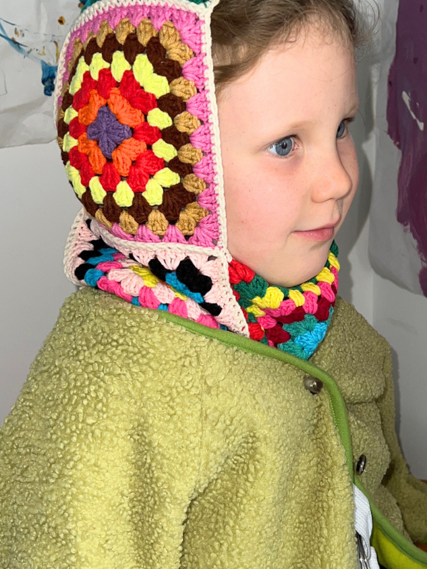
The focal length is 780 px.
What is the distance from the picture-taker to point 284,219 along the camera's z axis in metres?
0.75

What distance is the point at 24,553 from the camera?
69cm

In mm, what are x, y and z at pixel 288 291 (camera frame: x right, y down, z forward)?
(79, 7, 819)

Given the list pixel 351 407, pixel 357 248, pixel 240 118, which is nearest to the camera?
pixel 240 118

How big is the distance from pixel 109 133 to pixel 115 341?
0.63ft

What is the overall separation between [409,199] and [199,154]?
23.0 inches

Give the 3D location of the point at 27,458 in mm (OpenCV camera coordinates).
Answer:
(-167, 156, 718)

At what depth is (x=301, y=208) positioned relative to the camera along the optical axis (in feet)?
2.48

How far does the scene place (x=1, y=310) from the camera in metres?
1.15

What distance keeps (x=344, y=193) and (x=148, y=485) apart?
0.33 m

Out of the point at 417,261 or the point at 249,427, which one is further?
the point at 417,261

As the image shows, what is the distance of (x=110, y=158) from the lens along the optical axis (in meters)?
0.73

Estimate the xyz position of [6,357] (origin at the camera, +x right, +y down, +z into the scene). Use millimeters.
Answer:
(-306, 108, 1177)

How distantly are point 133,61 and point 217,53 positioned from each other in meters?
0.08

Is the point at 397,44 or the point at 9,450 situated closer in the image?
the point at 9,450

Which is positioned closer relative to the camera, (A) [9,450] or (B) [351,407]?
(A) [9,450]

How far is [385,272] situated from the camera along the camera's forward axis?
50.7 inches

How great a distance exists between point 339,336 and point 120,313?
0.37 m

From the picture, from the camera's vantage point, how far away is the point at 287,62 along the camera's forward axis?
71 cm

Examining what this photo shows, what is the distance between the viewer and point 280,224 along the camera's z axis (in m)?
0.75

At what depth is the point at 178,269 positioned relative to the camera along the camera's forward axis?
0.74 meters

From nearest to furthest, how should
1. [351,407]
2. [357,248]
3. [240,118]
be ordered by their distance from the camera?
1. [240,118]
2. [351,407]
3. [357,248]

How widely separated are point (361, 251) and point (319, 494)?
62 centimetres
